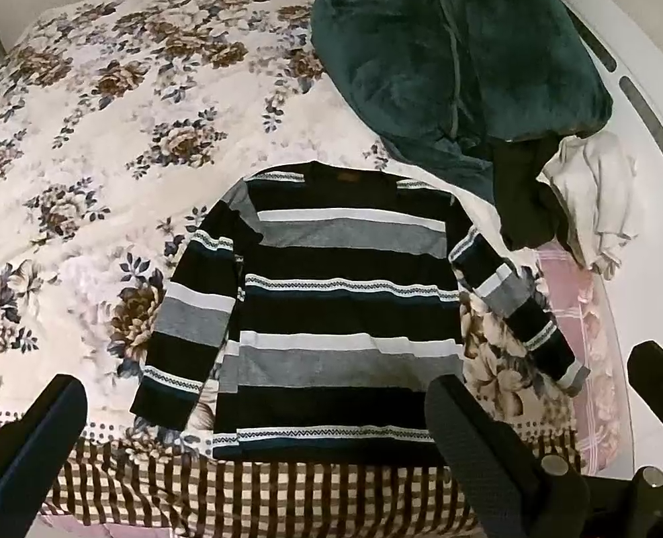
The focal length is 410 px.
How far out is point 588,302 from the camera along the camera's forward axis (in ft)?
2.723

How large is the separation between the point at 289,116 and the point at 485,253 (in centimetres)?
55.7

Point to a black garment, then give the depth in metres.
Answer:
[526, 195], 0.895 metres

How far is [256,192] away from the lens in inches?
33.16

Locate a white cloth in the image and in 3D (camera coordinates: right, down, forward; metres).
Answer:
[593, 195], at (0.591, -0.153, 0.779)

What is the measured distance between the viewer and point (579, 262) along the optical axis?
2.848 ft

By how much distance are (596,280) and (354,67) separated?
2.573ft

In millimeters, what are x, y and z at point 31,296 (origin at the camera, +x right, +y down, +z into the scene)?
(-589, 59, 668)

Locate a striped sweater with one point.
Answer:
(336, 311)

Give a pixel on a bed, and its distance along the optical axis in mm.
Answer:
[64,175], 813 mm

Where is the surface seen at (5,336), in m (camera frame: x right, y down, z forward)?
(-0.626, 0.141, 0.619)

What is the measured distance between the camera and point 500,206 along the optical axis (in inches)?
35.31

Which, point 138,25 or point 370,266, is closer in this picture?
point 370,266

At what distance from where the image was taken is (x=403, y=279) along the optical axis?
2.568 ft

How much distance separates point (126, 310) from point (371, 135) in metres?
0.680

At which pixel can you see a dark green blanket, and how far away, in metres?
[453, 49], 0.897 metres

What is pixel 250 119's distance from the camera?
946 millimetres

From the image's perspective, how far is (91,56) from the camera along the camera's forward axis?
1.024 metres

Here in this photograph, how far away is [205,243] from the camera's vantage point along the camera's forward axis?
0.759 metres

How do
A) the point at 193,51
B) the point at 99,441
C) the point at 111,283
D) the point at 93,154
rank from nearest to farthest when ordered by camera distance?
the point at 99,441 < the point at 111,283 < the point at 93,154 < the point at 193,51

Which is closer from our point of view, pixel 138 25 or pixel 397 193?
pixel 397 193

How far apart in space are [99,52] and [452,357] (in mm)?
1301
